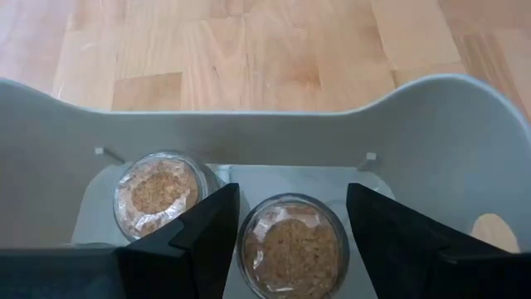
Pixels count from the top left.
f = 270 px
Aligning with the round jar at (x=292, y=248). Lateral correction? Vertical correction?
Left: 2 millimetres, down: 2 millimetres.

